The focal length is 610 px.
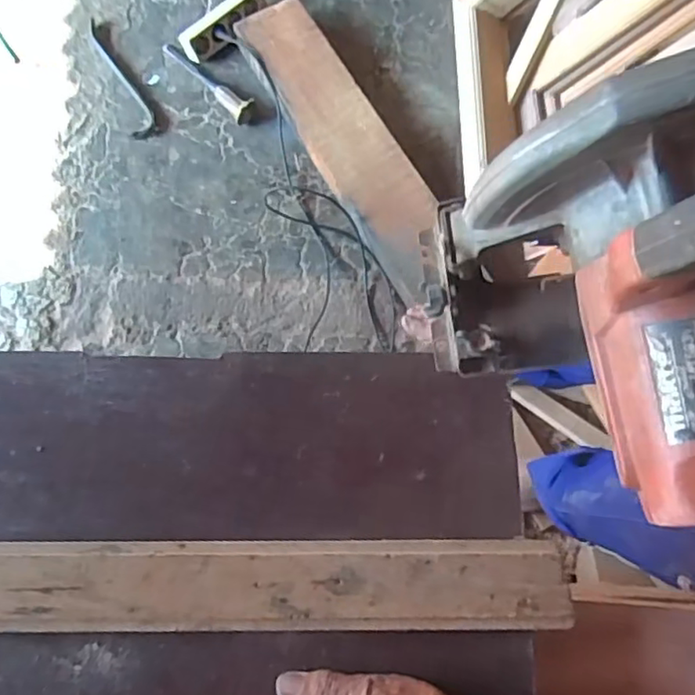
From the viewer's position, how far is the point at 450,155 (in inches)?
49.35

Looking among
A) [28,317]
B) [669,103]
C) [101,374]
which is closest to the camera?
[669,103]

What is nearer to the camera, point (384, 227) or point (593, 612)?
point (593, 612)

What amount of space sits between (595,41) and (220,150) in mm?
732

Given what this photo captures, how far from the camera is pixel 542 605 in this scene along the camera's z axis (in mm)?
421

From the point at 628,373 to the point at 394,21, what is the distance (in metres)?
1.235

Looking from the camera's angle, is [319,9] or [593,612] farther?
[319,9]

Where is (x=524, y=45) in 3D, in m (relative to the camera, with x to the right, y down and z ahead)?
(0.348, -0.596, 1.236)

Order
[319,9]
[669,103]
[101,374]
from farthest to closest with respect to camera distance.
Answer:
[319,9] → [101,374] → [669,103]

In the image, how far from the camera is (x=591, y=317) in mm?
352

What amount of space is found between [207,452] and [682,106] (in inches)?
13.79

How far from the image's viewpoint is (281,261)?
1.208 meters

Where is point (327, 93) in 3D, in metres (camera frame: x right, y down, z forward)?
(-0.040, -0.502, 1.215)

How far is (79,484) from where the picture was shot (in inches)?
16.90

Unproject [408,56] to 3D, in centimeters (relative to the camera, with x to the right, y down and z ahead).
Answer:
(12.9, -62.1, 131.9)

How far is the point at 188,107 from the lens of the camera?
125.8 centimetres

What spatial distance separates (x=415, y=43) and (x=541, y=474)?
943 millimetres

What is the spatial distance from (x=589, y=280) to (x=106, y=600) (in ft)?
1.198

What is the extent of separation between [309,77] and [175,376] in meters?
0.959

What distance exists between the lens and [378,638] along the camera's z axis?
41.9 centimetres

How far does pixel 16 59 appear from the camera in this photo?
49.83 inches

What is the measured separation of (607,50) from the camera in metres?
1.131

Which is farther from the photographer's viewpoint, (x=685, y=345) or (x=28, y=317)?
(x=28, y=317)
